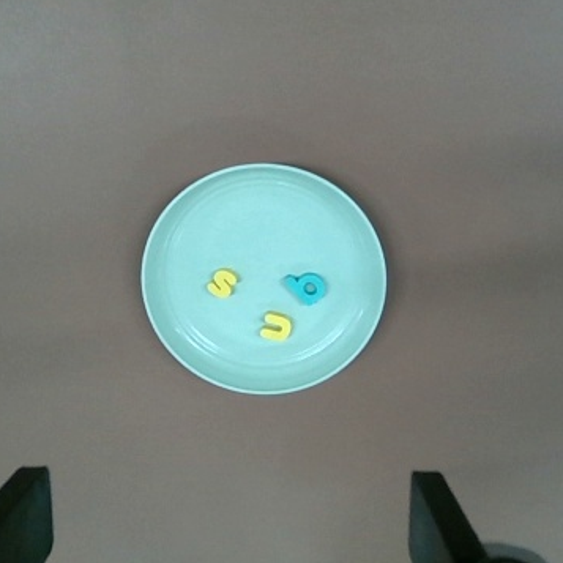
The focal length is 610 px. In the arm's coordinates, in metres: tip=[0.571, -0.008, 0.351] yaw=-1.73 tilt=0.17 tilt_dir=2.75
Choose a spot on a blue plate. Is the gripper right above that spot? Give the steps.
Blue plate: at (267, 221)
Going straight down, the gripper lands at: (275, 218)
Offset right in the image: about -0.007 m
Offset up in the image: about -0.003 m
Image right, in the arm's axes = (cos(yaw), sin(yaw)) = (cos(-1.73), sin(-1.73)) = (-0.159, -0.987)
Image up, in the arm's axes = (-sin(yaw), cos(yaw)) = (0.987, -0.159)
Move = offset right * image right + offset up * image up = -0.007 * (-0.159, -0.987) + (-0.003) * (0.987, -0.159) = (-0.002, 0.007) m
Goal = tip + move = (0.571, -0.008) + (-0.002, 0.007) = (0.569, -0.001) m
Distance to move = sqrt((-0.002)^2 + 0.007^2) = 0.007 m
Lined up (within 0.02 m)? 0.007 < 0.02, so yes
